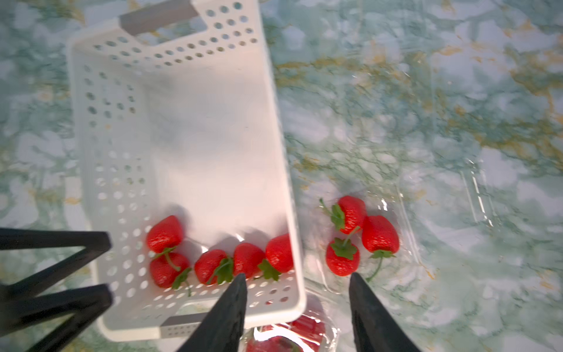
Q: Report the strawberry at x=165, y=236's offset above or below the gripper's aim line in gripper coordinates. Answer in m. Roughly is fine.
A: Move the gripper 0.09m down.
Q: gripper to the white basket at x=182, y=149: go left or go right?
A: That's left.
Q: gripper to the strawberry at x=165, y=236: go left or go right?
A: That's left.
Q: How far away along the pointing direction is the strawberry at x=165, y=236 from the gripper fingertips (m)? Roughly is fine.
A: 0.13m in the pointing direction.
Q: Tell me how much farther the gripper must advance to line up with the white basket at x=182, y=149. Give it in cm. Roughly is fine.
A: About 19cm, forward only.
